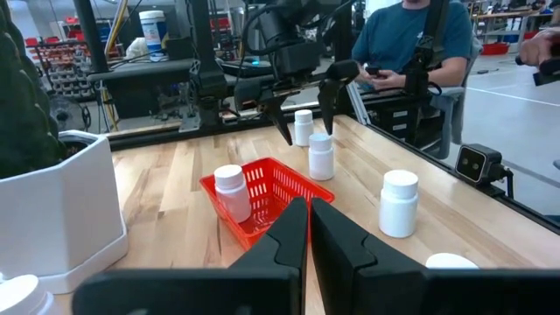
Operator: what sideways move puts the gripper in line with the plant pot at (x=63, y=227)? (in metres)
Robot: Measured left/right from the fingertips, the plant pot at (x=63, y=227) sits 0.228 m to the left.
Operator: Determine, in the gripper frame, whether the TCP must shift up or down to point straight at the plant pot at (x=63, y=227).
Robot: For pointing at the plant pot at (x=63, y=227), the required vertical shift in gripper coordinates is down.
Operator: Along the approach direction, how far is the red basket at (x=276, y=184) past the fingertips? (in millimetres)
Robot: Along where the gripper points, the separation between its tips and the red basket at (x=276, y=184) is 279 mm.
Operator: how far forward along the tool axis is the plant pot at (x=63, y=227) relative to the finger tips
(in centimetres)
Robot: Depth-wise, along the approach, the plant pot at (x=63, y=227) lies in front of the fingers by 14.1 cm.
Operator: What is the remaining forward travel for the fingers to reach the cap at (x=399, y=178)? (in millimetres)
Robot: Measured along the approach axis, the fingertips are short of the cap at (x=399, y=178) by 200 mm.
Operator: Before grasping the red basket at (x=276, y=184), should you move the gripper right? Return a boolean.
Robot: False
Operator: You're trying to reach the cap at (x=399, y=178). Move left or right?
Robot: In this image, the cap at (x=399, y=178) sits on the gripper's right.
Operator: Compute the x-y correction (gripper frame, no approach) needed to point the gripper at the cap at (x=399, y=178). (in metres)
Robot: The sideways and vertical offset from the gripper's axis to the cap at (x=399, y=178) is 0.122 m to the right and 0.075 m down.
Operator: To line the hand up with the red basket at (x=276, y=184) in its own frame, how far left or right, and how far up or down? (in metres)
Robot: The in-plane displacement from the gripper axis to the red basket at (x=276, y=184) amounts to 0.019 m to the left and 0.118 m down.
